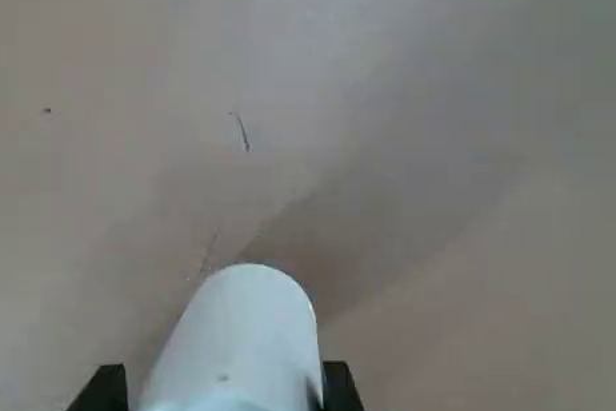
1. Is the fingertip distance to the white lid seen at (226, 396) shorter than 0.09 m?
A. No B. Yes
B. Yes
